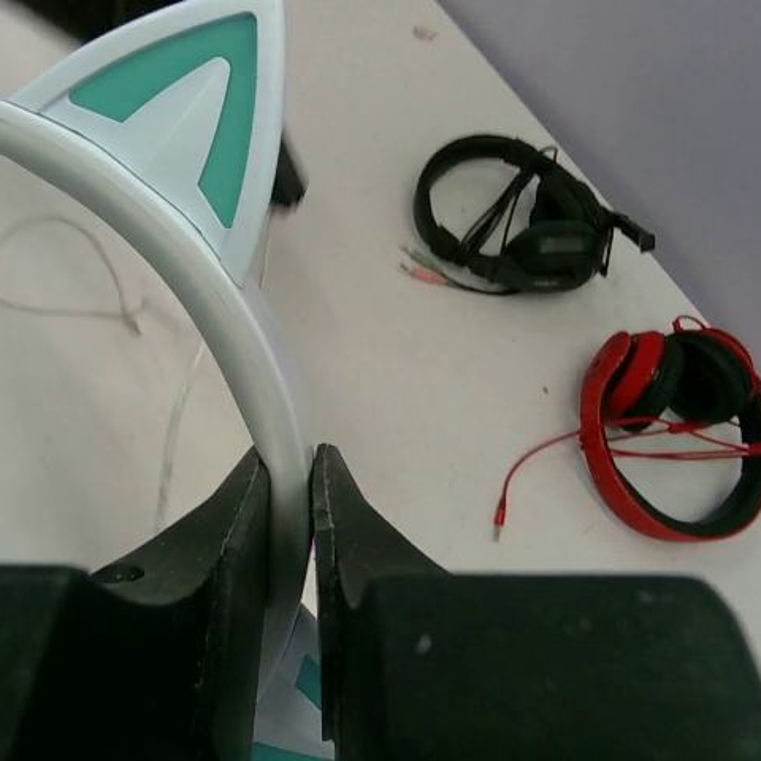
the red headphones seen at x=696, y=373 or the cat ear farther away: red headphones
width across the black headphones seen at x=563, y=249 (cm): 19.4
